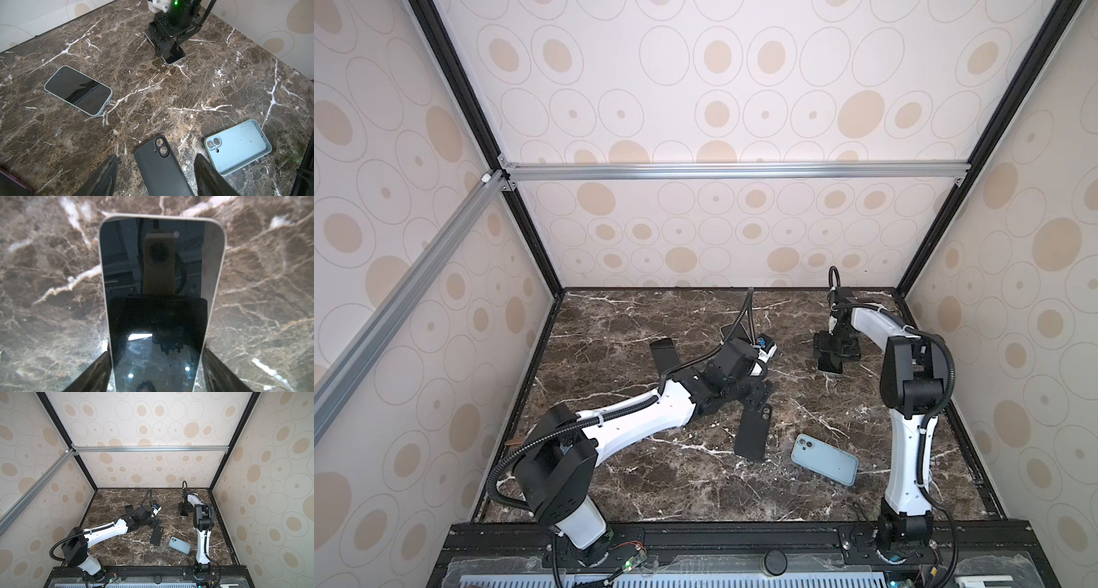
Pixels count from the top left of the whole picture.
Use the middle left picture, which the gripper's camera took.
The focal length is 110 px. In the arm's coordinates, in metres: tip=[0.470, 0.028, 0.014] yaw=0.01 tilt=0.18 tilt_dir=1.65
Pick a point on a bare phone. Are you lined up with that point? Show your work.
Bare phone: at (156, 281)
Where the gripper would land: (155, 355)
Offset right in the image ~ 0.001 m
Offset up in the image ~ 0.061 m
Image right, in the arm's axes = (cos(yaw), sin(yaw)) = (cos(0.01), sin(0.01)) = (1.000, 0.010)
Image up, in the arm's axes = (-sin(yaw), cos(yaw)) = (-0.010, 1.000)
Move = offset right * image right + offset up * image up = 0.001 * (1.000, 0.010) + 0.061 * (-0.010, 1.000) = (0.000, 0.061) m
New position = tip + move = (0.470, 0.028) + (0.000, 0.061) = (0.470, 0.089) m
Distance to move = sqrt(0.000**2 + 0.061**2) = 0.061 m
Lined up (within 0.02 m)? 0.061 >= 0.02, so no
